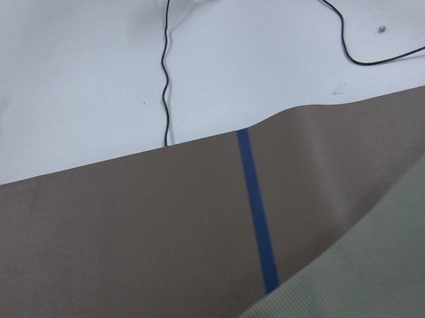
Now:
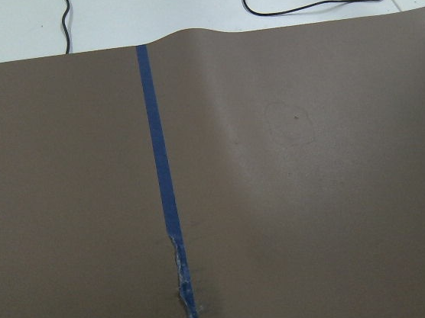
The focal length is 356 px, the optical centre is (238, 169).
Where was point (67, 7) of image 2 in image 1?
[166, 82]
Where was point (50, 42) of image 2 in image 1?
[152, 119]
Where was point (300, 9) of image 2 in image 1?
[413, 52]
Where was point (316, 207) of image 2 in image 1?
out of view
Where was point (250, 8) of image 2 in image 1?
[353, 58]
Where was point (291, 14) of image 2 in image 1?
[403, 59]
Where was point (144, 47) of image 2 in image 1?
[246, 131]
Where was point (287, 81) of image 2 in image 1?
[422, 160]
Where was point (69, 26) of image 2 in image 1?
[169, 100]
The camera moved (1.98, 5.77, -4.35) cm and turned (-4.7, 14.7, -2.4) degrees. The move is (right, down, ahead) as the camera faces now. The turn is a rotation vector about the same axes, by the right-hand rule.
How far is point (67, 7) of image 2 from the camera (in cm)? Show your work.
Match in image 1: (166, 82)
Lens distortion: small
With the camera's turn undone = (166, 82) rotated by (4.7, -14.7, 2.4) degrees = (65, 35)
Shift in y = 35 − 7 = 28 px
Pixels from centre = 35 − 169 = -134 px
Depth = (focal length × move down − pixels from centre × move ahead) / shift = (356 × 5.77 − (-134) × (-4.35)) / 28 = (2054.12 − 582.9) / 28 = 1471.22 / 28 = 52.5 cm
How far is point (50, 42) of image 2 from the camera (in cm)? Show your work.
Match in image 1: (152, 119)
Lens distortion: small
With the camera's turn undone = (152, 119) rotated by (4.7, -14.7, 2.4) degrees = (47, 76)
Shift in y = 76 − 42 = 34 px
Pixels from centre = 76 − 169 = -93 px
Depth = (focal length × move down − pixels from centre × move ahead) / shift = (356 × 5.77 − (-93) × (-4.35)) / 34 = (2054.12 − 404.55) / 34 = 1649.57 / 34 = 48.5 cm
